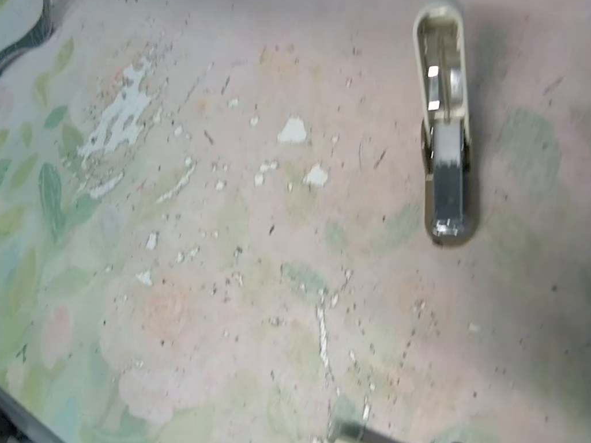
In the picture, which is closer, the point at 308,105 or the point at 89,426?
the point at 308,105

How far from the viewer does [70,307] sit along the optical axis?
32.8 cm

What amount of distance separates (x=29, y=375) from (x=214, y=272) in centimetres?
17.4

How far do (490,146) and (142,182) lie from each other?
0.813 ft

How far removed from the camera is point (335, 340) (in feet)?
0.740

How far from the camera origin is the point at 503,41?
213 mm

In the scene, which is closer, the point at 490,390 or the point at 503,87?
the point at 490,390

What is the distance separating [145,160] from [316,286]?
6.65 inches

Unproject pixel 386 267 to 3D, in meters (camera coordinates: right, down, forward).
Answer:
(0.054, 0.025, 0.220)

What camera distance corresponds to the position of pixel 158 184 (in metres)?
0.312

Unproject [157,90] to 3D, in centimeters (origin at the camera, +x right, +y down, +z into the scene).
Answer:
(-10.0, -9.3, 33.2)

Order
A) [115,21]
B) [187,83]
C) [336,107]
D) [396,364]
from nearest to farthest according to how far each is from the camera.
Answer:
[396,364] → [336,107] → [187,83] → [115,21]

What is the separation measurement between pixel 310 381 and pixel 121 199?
196mm

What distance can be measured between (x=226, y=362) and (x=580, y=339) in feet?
0.671

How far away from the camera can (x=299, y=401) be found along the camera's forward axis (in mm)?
229

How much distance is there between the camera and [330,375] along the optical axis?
22.3 centimetres

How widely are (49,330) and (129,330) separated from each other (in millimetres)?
77

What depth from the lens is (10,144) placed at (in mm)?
400

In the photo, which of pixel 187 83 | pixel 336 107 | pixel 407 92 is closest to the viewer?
pixel 407 92

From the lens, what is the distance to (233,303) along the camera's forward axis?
10.34 inches

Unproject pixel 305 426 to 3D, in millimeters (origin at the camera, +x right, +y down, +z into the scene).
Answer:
(8, 111, 224)

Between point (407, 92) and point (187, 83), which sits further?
point (187, 83)

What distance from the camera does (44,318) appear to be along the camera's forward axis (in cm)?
33.8
